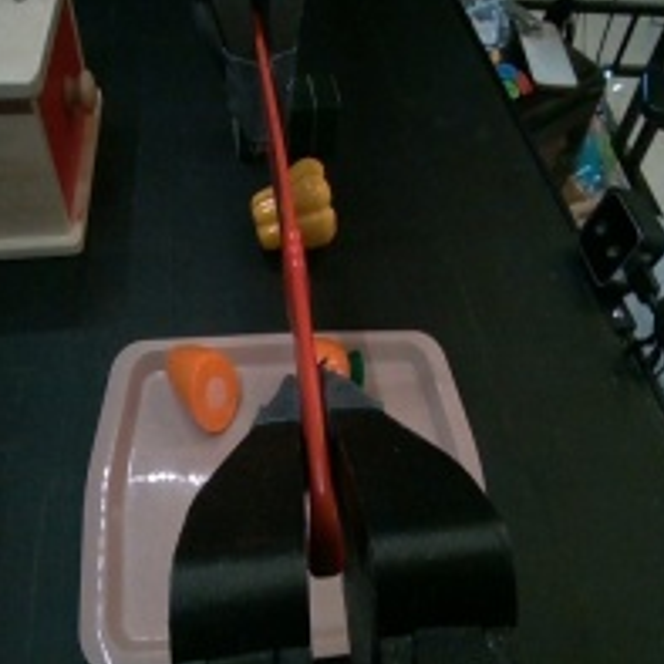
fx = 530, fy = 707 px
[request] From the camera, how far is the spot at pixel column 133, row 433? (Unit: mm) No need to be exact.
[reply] 309 mm
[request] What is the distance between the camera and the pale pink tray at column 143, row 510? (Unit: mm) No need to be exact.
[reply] 290 mm
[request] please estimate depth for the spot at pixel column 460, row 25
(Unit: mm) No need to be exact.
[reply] 591 mm
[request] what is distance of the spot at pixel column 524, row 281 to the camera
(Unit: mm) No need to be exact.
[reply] 414 mm
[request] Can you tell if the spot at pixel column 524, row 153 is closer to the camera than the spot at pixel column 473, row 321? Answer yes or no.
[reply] no
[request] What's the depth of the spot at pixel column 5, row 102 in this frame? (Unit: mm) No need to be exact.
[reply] 312 mm
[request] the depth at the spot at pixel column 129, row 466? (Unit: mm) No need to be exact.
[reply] 300 mm
